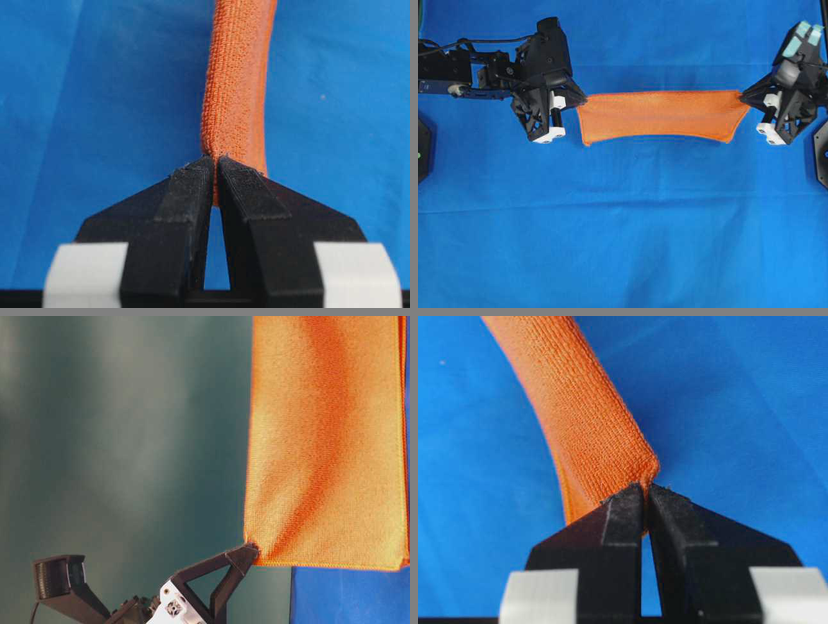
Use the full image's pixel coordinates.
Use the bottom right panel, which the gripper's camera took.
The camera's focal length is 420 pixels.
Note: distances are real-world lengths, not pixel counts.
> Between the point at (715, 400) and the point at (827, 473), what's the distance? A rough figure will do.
roughly 9 centimetres
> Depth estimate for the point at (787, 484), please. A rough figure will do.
roughly 28 centimetres
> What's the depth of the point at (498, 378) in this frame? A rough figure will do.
roughly 29 centimetres
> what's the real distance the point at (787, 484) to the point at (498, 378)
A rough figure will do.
roughly 21 centimetres
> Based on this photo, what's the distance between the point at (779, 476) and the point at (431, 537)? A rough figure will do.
roughly 25 centimetres
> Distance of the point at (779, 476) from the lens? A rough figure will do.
roughly 29 centimetres
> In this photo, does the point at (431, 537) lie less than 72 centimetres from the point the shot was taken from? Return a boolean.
true
